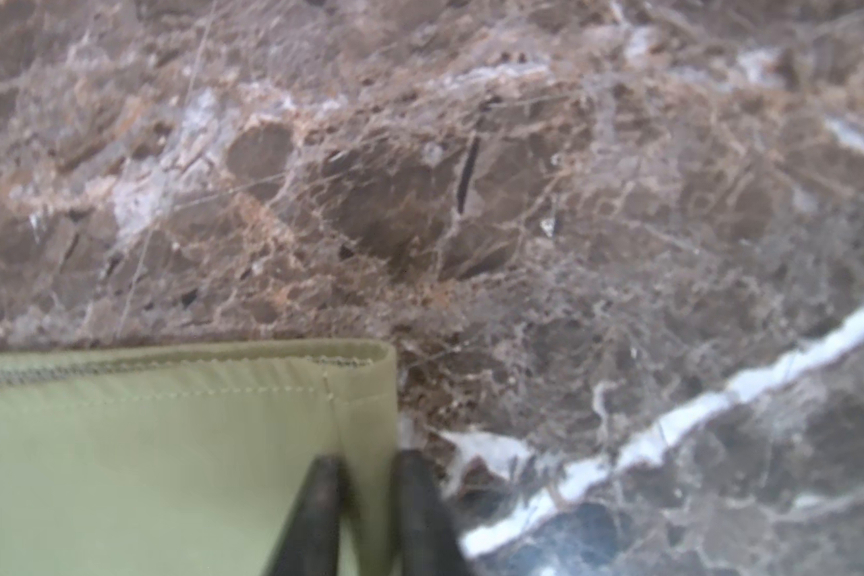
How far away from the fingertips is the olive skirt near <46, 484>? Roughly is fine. The fingertips are 8 cm from the olive skirt near <46, 484>.
